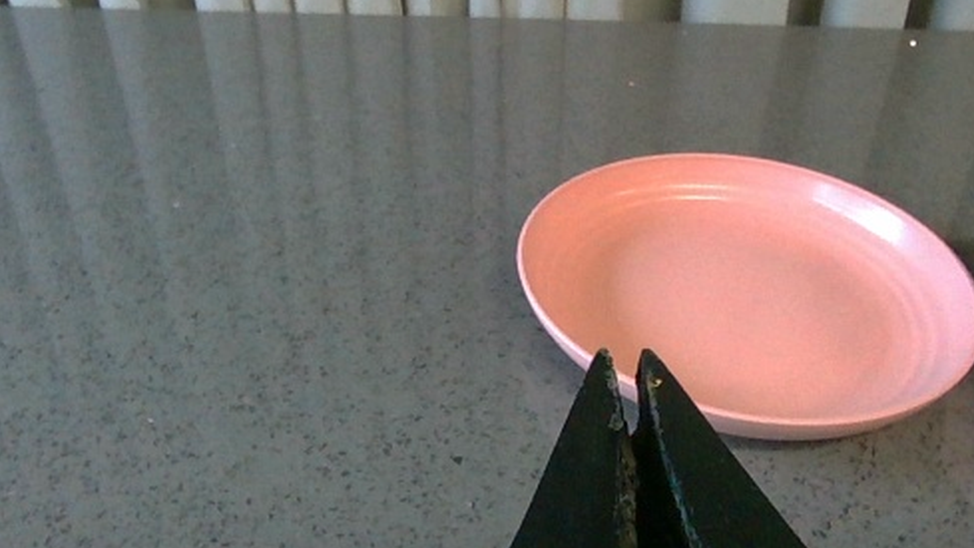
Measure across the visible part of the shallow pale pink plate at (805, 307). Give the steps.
Real size ≈ 18.8 cm
Edge pixels: (527, 221), (968, 368)
Apparent size = √((968 − 527)² + (368 − 221)²) = 465 px
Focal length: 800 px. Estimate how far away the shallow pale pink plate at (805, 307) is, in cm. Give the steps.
Depth = focal length × real size / apparent size = 800 × 18.8 / 465 = 32.3 cm
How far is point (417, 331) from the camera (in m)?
0.342
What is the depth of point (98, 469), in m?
0.273
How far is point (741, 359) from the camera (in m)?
0.324
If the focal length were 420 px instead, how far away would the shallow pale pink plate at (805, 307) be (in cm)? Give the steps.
Depth = focal length × real size / apparent size = 420 × 18.8 / 465 = 17.0 cm
